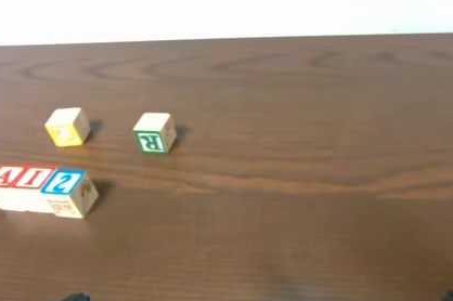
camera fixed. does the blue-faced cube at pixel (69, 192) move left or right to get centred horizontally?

right

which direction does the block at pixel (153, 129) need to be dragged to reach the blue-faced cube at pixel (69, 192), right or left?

left

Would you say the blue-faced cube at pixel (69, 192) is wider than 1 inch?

yep

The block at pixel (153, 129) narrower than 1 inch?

nope

